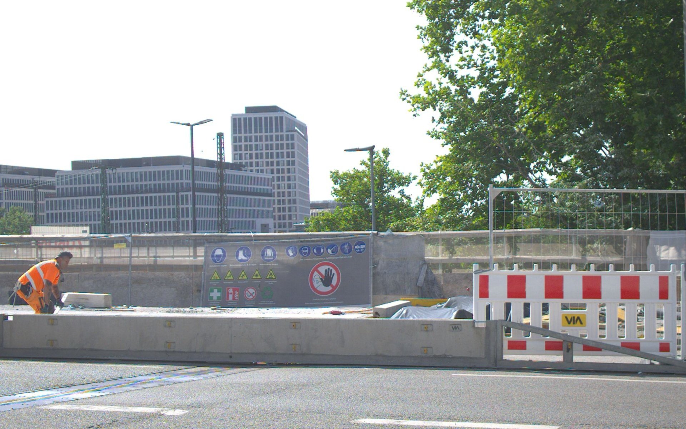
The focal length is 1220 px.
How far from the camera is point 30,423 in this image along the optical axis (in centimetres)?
928

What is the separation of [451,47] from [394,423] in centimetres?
2082

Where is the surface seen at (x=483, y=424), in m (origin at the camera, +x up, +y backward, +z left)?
(-1.60, -9.21, -1.08)

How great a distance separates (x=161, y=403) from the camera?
10.3 meters

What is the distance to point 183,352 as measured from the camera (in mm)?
14072

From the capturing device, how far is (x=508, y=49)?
26.7 metres

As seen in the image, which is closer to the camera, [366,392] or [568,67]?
[366,392]

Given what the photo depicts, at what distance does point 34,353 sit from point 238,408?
5.22m

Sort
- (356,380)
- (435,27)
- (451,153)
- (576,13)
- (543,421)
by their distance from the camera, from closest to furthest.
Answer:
1. (543,421)
2. (356,380)
3. (576,13)
4. (451,153)
5. (435,27)

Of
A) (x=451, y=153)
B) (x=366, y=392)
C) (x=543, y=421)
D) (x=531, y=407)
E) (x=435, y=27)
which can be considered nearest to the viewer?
(x=543, y=421)

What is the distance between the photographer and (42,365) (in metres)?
13.6

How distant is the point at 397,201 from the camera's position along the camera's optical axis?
66.7 metres

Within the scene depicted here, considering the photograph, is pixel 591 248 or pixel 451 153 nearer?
pixel 591 248

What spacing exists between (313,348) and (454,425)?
15.2 ft

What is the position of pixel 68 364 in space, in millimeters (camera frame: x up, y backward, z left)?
(-1719, -13747, 3053)

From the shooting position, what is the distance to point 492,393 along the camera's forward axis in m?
10.9

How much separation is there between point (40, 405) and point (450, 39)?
2086cm

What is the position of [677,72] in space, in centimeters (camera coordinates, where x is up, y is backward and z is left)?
(260, -2338, -643)

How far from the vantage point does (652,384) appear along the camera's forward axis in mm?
11659

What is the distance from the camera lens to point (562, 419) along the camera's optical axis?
9.44 meters

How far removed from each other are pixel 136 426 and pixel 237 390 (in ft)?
7.19

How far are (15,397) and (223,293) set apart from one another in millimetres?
13027

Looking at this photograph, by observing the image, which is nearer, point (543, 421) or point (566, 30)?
point (543, 421)
